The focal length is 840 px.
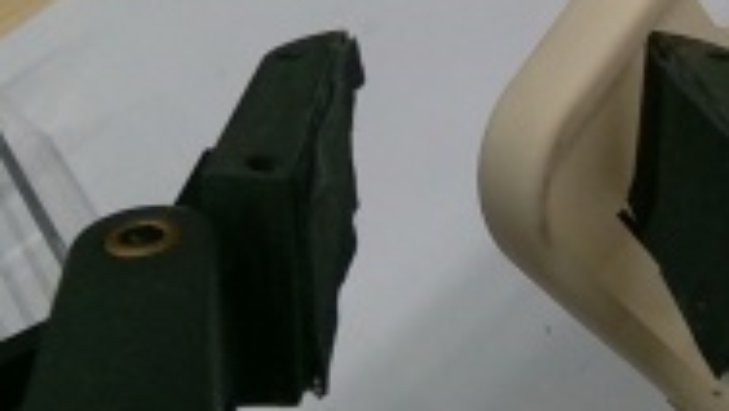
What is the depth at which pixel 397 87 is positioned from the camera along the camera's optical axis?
0.318 meters

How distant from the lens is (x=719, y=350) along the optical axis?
78 millimetres

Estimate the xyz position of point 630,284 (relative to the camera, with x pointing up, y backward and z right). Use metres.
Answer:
(-0.010, -0.105, 0.034)

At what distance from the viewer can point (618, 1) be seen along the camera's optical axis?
0.094 metres

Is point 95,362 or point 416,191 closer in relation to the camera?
point 95,362

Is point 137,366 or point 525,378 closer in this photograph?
point 137,366

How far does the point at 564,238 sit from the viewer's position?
0.312 feet

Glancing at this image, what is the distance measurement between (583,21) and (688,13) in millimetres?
15

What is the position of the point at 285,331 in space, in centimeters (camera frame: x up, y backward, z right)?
(-1.2, -8.2, -0.7)

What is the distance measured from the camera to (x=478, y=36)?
0.318 metres

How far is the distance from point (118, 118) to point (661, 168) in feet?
0.974

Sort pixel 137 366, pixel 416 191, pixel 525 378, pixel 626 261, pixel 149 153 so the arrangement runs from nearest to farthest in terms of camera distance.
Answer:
pixel 137 366
pixel 626 261
pixel 525 378
pixel 416 191
pixel 149 153

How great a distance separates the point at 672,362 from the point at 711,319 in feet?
0.111

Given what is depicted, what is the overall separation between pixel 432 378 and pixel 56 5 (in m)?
0.264

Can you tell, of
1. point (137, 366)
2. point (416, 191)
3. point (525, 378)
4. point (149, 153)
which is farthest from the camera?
point (149, 153)

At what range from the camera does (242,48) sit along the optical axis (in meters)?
0.352

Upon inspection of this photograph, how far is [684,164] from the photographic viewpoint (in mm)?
82

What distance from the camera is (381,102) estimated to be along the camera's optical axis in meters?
0.315

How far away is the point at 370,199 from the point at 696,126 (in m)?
0.219

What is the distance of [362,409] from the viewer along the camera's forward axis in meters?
0.259

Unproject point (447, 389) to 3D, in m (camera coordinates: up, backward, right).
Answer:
(-0.053, -0.254, 0.025)

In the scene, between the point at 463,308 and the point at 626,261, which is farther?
the point at 463,308

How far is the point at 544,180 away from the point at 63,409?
56 mm
